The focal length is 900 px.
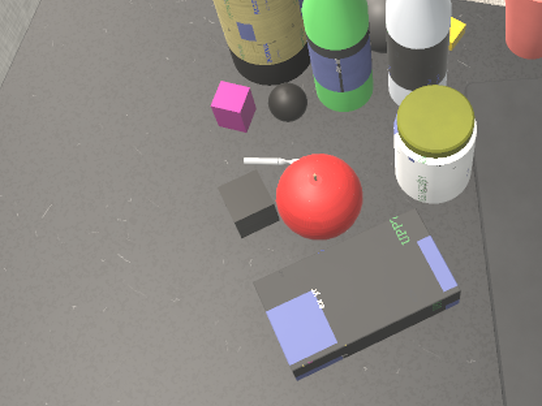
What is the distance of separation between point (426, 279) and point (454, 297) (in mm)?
30

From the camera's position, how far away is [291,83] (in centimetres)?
90.0

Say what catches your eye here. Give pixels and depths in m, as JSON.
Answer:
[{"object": "cube", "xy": [249, 203], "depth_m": 0.846}, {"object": "bottle", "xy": [417, 17], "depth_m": 0.769}]

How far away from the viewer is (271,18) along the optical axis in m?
0.839

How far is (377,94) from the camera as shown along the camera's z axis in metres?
0.922

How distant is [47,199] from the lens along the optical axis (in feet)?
3.033

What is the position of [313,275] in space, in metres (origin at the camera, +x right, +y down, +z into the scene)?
(0.038, 0.065, 0.811)

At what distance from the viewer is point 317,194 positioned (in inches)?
31.67

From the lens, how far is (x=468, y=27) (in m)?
0.939

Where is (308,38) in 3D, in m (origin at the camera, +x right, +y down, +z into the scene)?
(0.034, -0.153, 0.828)

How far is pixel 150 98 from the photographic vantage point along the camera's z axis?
957 mm

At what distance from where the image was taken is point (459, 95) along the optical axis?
2.566ft
